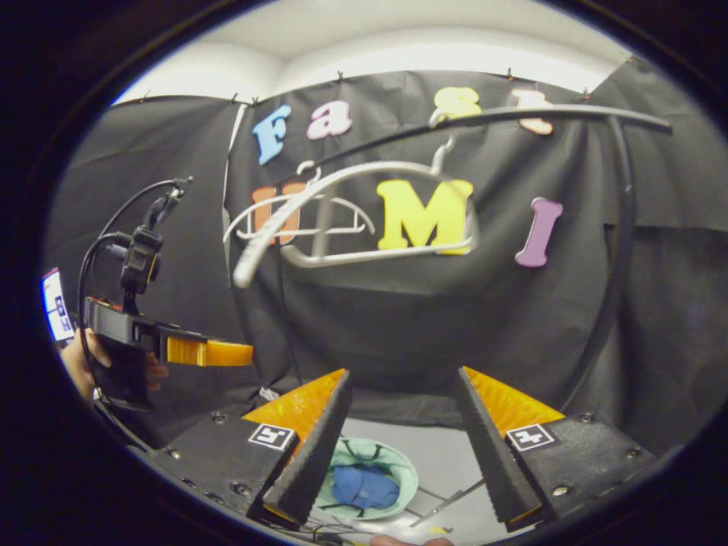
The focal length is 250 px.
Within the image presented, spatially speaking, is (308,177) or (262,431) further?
(308,177)

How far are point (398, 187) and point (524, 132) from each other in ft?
1.856

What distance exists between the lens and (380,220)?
0.895 m

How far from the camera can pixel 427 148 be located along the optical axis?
30.50 inches

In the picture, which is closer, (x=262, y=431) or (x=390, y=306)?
(x=262, y=431)

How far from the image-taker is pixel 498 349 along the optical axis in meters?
0.825

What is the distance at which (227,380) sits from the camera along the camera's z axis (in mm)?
1058

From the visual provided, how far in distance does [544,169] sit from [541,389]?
1.052 meters

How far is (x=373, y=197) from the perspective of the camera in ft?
2.896

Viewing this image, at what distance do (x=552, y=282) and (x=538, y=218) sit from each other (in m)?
0.277

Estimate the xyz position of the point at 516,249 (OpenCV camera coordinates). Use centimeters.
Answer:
(54.1, -9.9, 73.5)

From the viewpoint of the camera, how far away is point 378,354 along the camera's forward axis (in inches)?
40.51

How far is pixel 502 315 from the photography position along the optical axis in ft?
2.627

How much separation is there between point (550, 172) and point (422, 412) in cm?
133.3

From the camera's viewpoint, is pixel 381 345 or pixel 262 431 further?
pixel 381 345

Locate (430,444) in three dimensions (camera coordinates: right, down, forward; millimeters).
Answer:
(259, 883, 804)

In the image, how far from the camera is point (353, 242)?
0.928m

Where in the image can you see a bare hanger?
(341, 220)
